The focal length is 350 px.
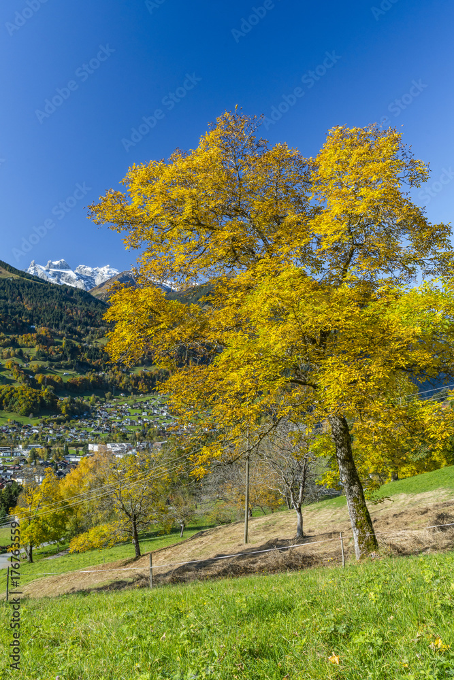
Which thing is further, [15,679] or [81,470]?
[81,470]

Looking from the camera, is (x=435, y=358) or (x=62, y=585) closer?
(x=435, y=358)

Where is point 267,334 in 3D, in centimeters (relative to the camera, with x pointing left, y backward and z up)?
(-100, -862, 12)

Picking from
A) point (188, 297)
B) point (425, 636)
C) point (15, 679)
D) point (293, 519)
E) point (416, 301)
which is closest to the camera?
point (425, 636)

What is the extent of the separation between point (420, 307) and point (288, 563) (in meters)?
10.4

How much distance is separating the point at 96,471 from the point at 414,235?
44.4 m

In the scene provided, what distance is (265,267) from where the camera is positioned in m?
9.70

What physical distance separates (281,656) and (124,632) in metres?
1.93

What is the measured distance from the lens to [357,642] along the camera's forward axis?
2797 mm

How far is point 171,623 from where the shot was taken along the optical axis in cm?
412

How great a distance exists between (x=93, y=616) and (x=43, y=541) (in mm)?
56295

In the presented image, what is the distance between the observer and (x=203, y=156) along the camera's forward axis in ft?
36.5

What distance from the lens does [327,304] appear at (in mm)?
8250

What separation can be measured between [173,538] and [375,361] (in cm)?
4925

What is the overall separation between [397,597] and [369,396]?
5.04 metres

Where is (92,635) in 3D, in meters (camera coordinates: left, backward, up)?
(1.58, -4.13, -3.46)

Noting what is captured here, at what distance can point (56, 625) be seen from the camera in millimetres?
4836

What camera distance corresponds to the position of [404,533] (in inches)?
523

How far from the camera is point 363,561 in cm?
899

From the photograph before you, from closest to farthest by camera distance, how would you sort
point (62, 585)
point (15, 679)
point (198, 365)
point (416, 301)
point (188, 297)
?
1. point (15, 679)
2. point (416, 301)
3. point (198, 365)
4. point (188, 297)
5. point (62, 585)

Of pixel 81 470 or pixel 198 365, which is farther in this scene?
pixel 81 470

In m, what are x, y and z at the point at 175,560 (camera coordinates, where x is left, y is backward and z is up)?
(3.67, -25.00, -15.66)

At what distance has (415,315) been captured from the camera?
7.73 metres
